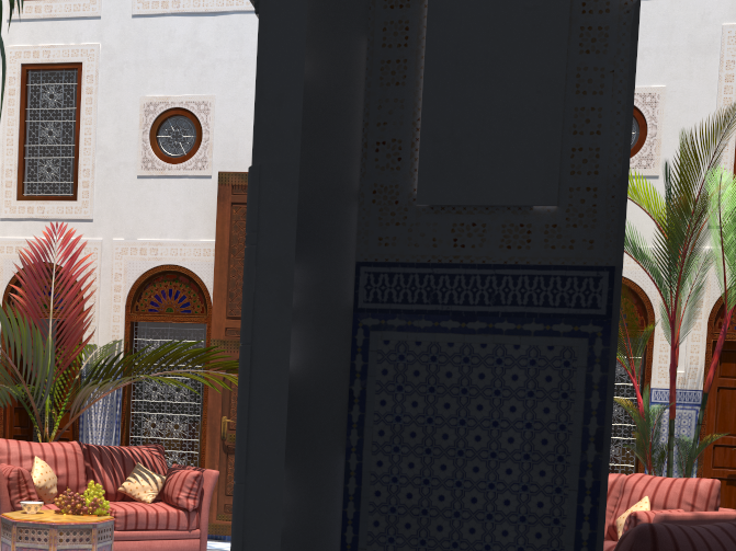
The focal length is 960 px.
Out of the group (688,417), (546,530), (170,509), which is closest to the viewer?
(546,530)

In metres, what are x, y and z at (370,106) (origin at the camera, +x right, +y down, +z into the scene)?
(0.00, -0.31, 1.91)

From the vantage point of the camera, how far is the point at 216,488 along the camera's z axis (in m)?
6.42

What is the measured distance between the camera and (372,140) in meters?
1.90

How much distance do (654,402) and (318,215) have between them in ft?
15.6

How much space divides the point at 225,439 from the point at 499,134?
4974 mm

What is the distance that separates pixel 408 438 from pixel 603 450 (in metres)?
0.35

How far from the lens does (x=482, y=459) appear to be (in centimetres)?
177

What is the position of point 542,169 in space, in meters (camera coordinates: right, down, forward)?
(0.31, -0.19, 1.83)

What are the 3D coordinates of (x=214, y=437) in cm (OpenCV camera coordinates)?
(-105, 110, 648)

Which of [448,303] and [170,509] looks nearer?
[448,303]

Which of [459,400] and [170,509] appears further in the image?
[170,509]

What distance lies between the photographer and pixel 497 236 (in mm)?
1832

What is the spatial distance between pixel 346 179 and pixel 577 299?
49 centimetres

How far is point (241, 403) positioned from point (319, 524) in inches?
15.1

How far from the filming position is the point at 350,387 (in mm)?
1831

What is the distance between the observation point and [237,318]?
6598 millimetres

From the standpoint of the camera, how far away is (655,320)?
626cm

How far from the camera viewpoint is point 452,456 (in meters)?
1.78

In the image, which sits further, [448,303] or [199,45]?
[199,45]

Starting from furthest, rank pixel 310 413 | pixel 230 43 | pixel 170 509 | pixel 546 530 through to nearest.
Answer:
pixel 230 43 > pixel 170 509 > pixel 310 413 > pixel 546 530

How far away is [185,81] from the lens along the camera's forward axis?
23.0ft

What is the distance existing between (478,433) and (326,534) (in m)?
0.35
